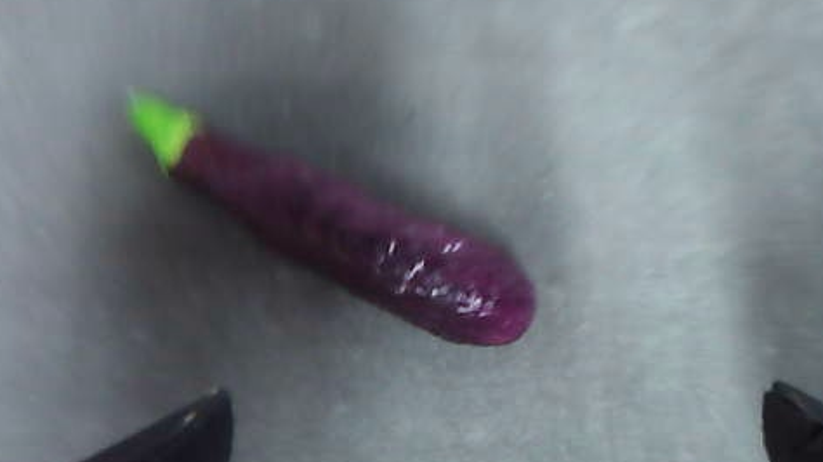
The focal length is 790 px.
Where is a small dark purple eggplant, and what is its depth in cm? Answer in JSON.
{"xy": [351, 235], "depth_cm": 30.4}
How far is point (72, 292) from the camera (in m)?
0.30
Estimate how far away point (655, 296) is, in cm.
37.8
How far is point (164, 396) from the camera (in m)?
0.30
